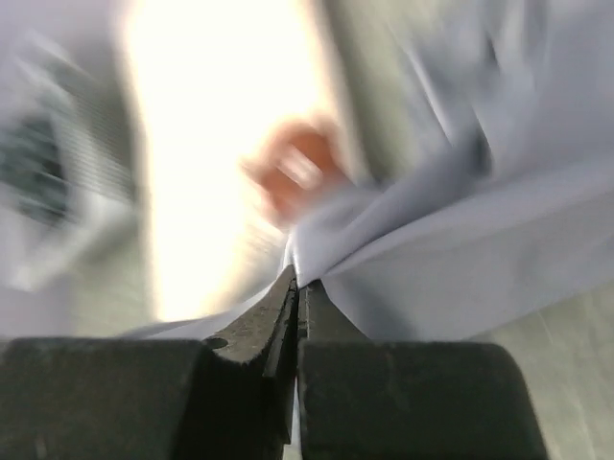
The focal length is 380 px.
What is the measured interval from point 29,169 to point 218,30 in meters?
0.452

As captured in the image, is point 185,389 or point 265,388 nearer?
point 185,389

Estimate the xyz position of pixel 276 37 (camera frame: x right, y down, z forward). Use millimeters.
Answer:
(-39, -194, 382)

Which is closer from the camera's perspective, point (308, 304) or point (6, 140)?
point (308, 304)

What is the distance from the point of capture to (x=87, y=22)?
0.581 m

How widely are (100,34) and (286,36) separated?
0.415 m

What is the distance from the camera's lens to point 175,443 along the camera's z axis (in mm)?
30

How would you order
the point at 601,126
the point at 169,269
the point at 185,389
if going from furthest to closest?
1. the point at 169,269
2. the point at 601,126
3. the point at 185,389

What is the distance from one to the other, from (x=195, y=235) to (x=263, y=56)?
7.99 inches

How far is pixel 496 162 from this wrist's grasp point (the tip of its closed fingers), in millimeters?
223

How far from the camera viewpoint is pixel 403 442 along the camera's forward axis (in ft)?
0.094

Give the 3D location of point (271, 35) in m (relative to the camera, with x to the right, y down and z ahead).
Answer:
(-0.045, -0.197, 0.385)

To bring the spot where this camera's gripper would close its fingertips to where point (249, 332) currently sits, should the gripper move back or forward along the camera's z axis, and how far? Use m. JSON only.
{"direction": "back", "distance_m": 0.067}

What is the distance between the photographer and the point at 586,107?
28.5 cm

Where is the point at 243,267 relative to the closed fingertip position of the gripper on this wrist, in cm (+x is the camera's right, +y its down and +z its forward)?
(-6.3, 1.9, 20.9)

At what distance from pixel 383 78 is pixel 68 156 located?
20.07 inches

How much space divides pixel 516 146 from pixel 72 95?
2.022ft

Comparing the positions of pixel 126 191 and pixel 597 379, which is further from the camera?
pixel 126 191

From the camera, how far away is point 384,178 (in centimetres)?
39.1

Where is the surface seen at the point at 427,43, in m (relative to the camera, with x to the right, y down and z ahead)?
(0.112, -0.184, 0.374)

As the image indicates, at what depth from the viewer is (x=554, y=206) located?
26.6 centimetres

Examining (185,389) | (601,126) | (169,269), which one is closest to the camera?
(185,389)

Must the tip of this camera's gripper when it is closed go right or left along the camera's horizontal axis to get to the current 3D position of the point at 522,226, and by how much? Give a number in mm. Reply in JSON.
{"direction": "right", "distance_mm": 157}

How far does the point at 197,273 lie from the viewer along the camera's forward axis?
40.1cm

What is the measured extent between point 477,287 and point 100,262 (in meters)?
0.648

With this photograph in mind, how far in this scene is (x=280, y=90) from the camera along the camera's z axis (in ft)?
1.223

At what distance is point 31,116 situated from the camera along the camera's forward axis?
2.174 ft
